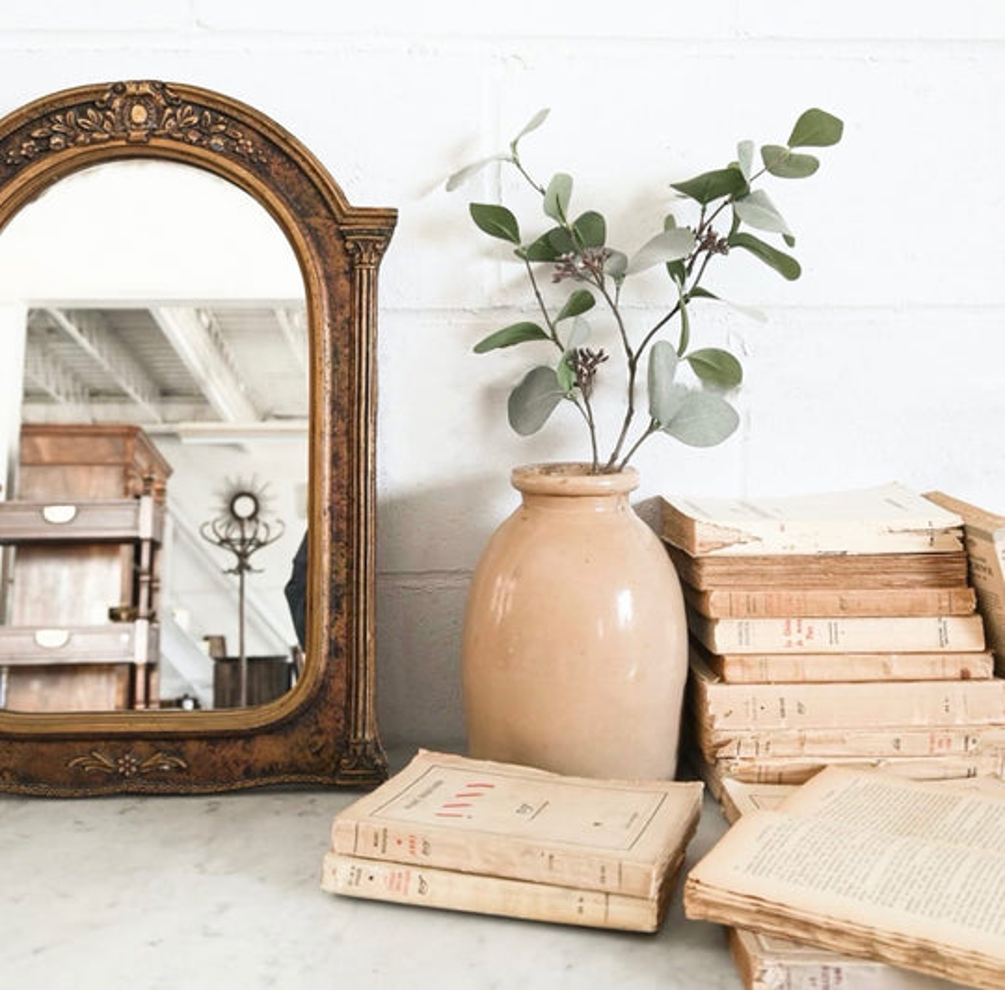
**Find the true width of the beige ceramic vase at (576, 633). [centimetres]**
12.8

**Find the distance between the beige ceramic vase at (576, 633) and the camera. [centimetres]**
91.2

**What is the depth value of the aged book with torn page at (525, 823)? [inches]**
32.2

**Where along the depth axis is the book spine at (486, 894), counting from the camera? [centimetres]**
79.7

